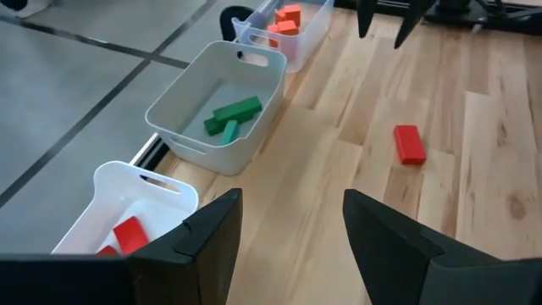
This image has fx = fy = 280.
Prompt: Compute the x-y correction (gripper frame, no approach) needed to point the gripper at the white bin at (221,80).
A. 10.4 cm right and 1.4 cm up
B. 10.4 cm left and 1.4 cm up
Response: B.

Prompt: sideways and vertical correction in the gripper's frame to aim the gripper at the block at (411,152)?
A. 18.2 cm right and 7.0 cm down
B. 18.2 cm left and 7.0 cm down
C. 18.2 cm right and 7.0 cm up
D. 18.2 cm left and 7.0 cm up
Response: A.

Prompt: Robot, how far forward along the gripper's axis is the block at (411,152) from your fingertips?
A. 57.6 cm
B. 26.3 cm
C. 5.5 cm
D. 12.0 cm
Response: B.

